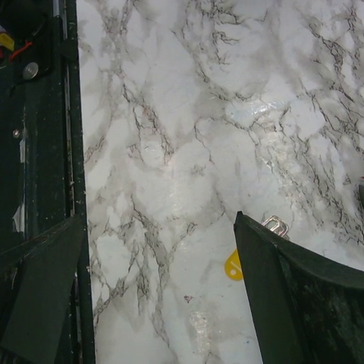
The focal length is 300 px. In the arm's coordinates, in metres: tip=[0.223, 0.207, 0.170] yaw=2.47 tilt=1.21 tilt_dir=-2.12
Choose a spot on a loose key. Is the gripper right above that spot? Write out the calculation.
Loose key: at (232, 265)
Going straight down, the gripper lands at: (214, 250)
Offset right in the picture ≈ 0.018 m
Offset up in the picture ≈ -0.014 m
Picture right, in the arm's axes = (cos(yaw), sin(yaw)) = (cos(2.47), sin(2.47)) = (-0.783, 0.622)
Picture up, in the arm's axes = (-sin(yaw), cos(yaw)) = (-0.622, -0.783)
Move = offset right × picture right + offset up × picture up = 0.018 × (-0.783, 0.622) + (-0.014) × (-0.622, -0.783) = (-0.005, 0.022) m
Goal = tip + move = (0.223, 0.207) + (-0.005, 0.022) = (0.218, 0.229) m
Length of the move = √((-0.005)² + 0.022²) = 0.023 m
Lined up (within 0.02 m)? 0.023 ≥ 0.02, so no
